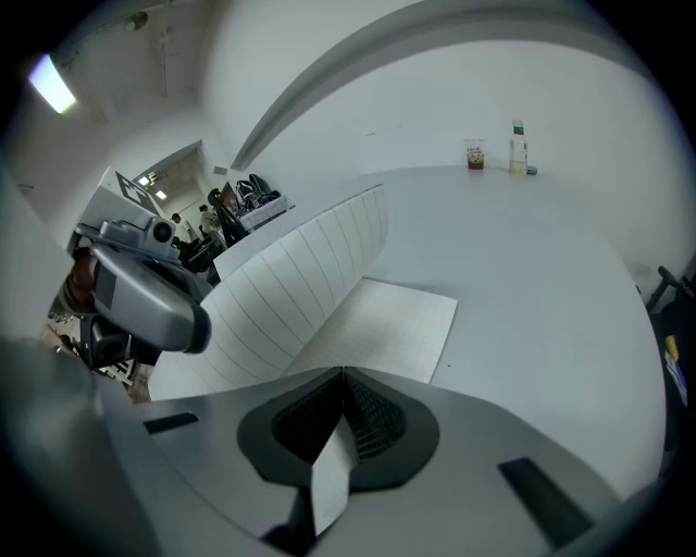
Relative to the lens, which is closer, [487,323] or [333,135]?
[487,323]

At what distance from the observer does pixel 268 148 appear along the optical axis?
127.7cm

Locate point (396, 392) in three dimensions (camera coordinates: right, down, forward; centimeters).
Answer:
(2.4, 5.1, 7.0)

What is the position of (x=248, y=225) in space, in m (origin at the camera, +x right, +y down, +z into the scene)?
(-0.987, -0.610, 1.486)

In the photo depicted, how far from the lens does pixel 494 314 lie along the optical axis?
0.362 ft

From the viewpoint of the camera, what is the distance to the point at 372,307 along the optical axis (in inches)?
6.20

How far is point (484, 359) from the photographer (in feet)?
0.30

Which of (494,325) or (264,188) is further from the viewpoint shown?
(264,188)

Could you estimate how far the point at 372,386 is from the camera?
77mm

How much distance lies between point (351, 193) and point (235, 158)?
2059mm

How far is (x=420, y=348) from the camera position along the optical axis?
0.371ft

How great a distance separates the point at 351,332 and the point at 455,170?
75.7 cm

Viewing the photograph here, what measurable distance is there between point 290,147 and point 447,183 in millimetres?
1364

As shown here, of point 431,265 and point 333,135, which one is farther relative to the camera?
point 333,135

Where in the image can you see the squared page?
(381, 325)

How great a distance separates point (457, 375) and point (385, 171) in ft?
3.33

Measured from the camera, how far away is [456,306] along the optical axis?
0.13 meters

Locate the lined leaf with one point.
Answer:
(288, 288)

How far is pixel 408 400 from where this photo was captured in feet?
0.20
